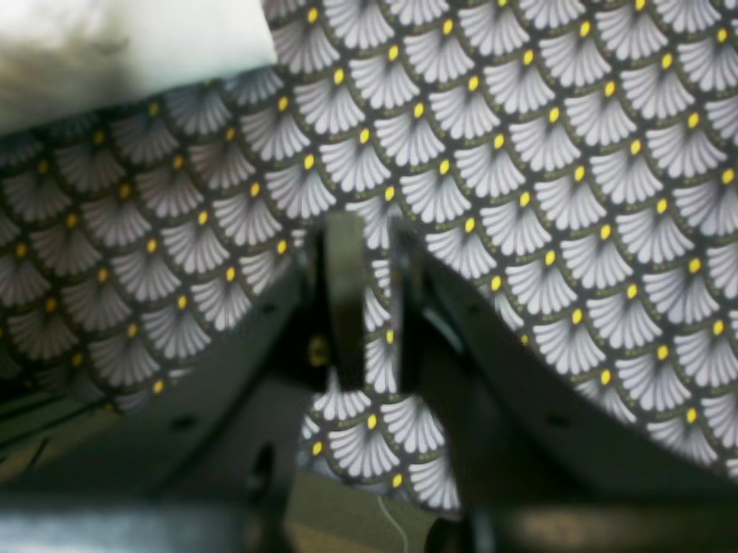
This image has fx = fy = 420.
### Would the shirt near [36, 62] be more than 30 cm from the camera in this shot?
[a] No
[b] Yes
a

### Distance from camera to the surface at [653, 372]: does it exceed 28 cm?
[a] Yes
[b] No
b

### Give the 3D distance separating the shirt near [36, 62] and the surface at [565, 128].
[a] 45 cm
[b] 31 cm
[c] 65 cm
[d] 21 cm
d

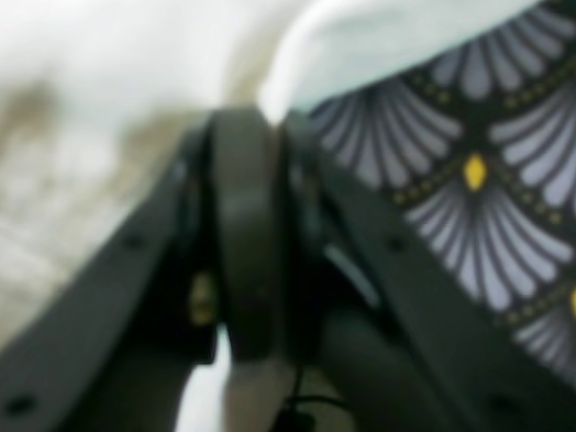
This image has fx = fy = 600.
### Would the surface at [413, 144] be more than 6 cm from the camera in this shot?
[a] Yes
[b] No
a

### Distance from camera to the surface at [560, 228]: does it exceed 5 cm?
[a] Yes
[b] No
a

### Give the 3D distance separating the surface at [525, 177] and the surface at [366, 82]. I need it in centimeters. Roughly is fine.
3 cm

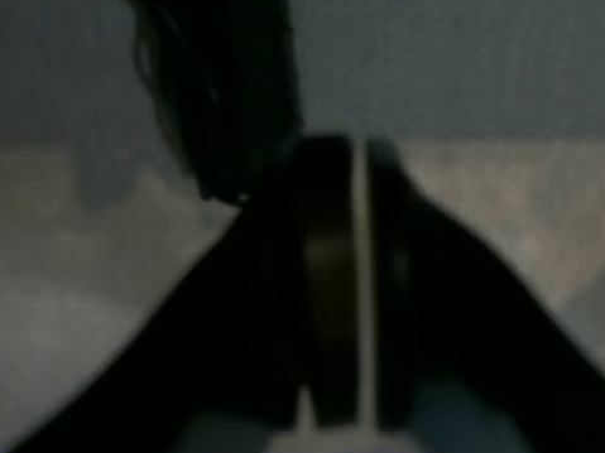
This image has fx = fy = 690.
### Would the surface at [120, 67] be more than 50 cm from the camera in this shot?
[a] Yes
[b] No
a

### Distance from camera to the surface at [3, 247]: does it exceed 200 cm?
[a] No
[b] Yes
a

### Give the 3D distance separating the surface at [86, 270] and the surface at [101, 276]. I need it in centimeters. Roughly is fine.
2 cm

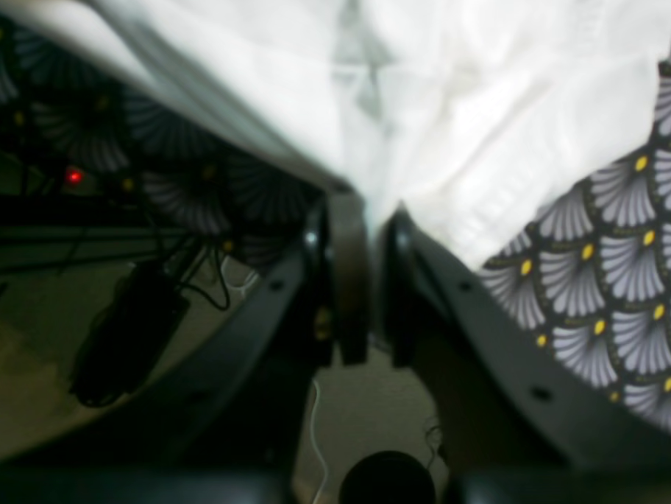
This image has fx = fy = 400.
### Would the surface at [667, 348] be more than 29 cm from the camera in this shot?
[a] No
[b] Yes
a

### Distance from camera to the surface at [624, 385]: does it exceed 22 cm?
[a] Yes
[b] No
b

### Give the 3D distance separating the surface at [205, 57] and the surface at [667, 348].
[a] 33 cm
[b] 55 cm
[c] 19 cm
c

